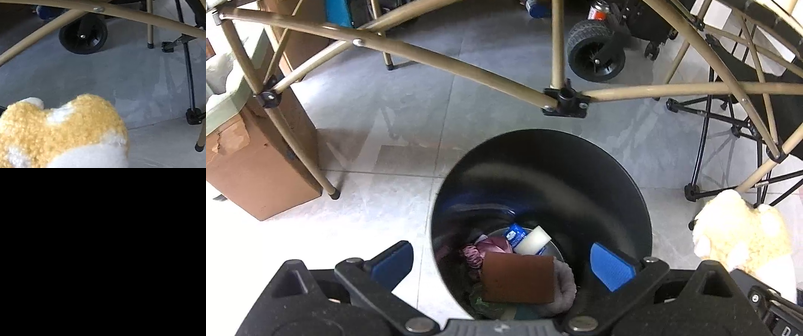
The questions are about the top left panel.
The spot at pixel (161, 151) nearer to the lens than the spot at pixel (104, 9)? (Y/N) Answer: N
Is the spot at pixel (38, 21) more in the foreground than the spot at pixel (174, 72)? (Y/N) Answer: N
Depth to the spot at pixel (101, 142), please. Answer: 12.2 cm
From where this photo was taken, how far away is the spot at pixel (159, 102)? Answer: 66.3 cm
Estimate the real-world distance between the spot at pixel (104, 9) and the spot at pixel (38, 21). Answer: 91.3 cm
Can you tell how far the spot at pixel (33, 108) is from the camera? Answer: 15.0 cm
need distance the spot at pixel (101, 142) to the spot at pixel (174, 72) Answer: 67.1 cm
